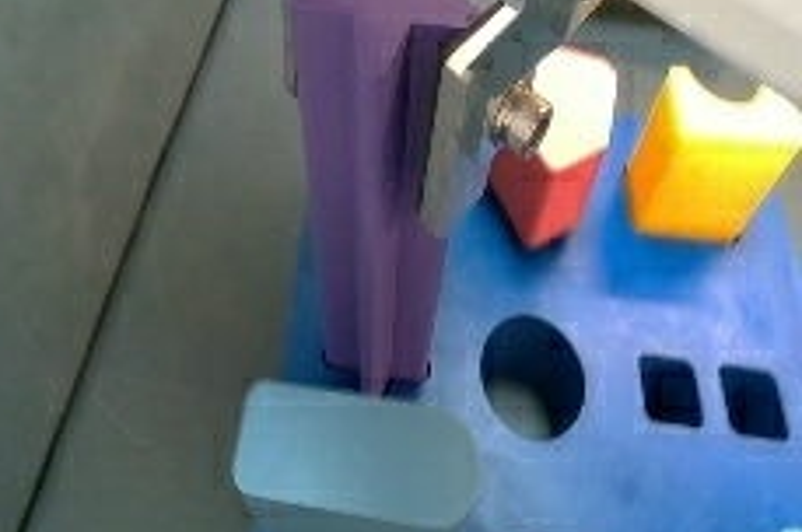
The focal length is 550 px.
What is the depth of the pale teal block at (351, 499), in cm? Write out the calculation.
Actual span ≈ 4.9 cm
Opposite edges: (236, 477), (463, 522)
Span in pixels = √((463 − 236)² + (522 − 477)²) = 231 px
Distance from the camera = focal length × actual span / span in pixels = 550 × 4.9 / 231 = 11.7 cm
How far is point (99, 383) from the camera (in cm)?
29.5
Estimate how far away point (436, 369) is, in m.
0.236
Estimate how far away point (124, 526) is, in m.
0.262
